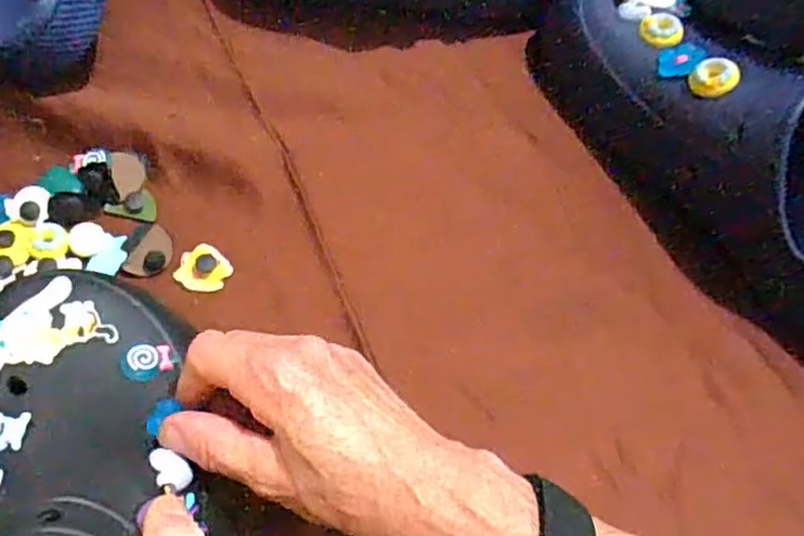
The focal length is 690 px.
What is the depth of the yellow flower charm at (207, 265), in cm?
40.3
